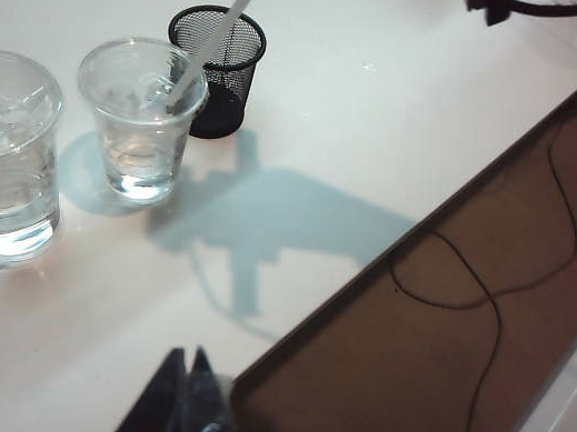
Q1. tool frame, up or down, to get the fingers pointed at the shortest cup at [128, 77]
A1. down

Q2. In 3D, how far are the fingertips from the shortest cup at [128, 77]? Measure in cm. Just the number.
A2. 30.9

